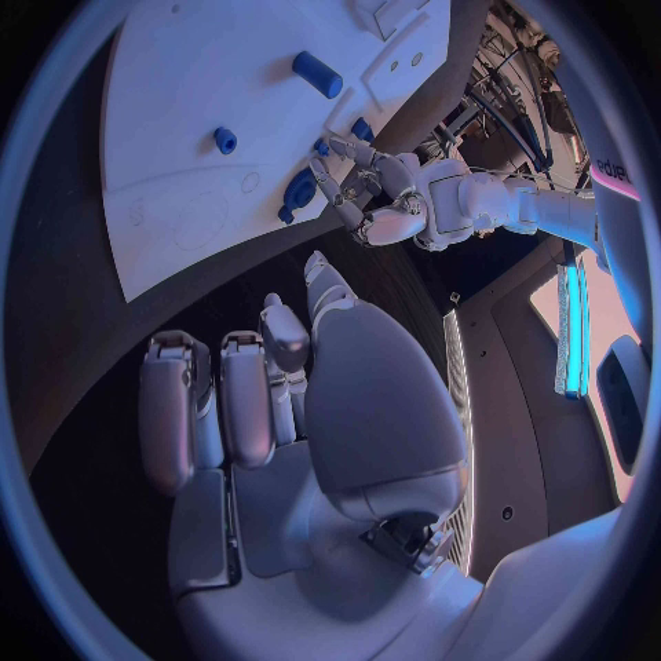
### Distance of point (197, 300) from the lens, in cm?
26.2 centimetres

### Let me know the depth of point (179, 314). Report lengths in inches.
9.5 inches

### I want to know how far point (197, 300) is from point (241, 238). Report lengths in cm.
11.5 centimetres

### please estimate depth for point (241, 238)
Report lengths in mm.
238 millimetres

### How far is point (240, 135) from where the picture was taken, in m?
0.109 metres

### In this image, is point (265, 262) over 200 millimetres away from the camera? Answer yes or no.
yes

